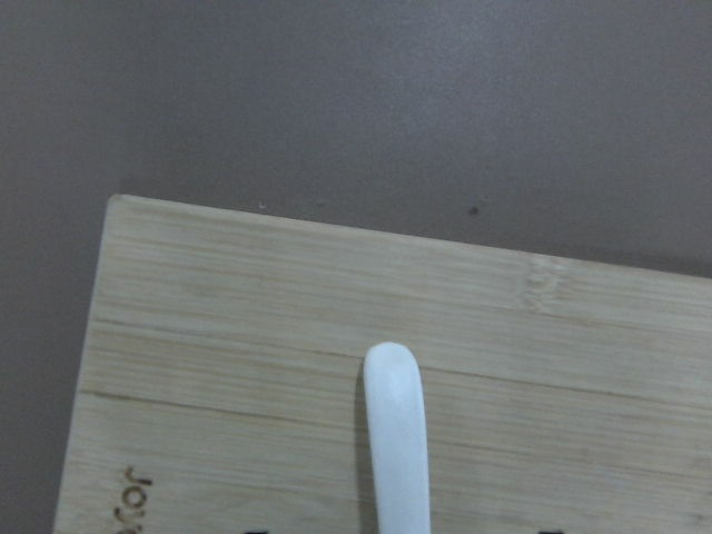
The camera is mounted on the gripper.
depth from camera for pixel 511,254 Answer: Its depth is about 16.8 centimeters.
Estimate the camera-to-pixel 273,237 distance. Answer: Maybe 16.5 centimeters.
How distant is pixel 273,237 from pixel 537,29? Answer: Approximately 12.4 centimeters.
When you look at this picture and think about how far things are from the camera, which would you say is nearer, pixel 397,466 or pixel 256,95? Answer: It's pixel 397,466.
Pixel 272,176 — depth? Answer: Approximately 18.4 centimeters.
